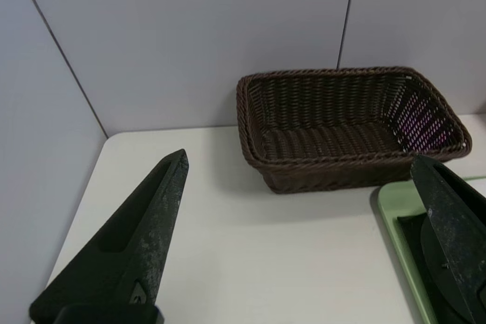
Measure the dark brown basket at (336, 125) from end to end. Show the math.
Real span ≈ 29.7 cm
Edges: (240, 135), (458, 119)
Span in the image = √((458 - 240)² + (135 - 119)²) = 219 px
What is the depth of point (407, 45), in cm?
46.6
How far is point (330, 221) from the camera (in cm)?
41.5
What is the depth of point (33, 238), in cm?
34.1
